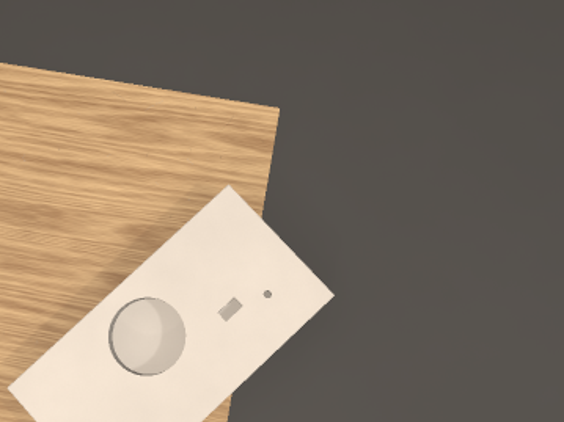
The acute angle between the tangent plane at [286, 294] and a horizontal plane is 0°.
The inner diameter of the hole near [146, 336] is 43 mm.
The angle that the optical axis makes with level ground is 80°.
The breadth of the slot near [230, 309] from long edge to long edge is 7 mm.
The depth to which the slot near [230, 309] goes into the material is 7 mm.
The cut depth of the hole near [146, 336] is 15 mm.
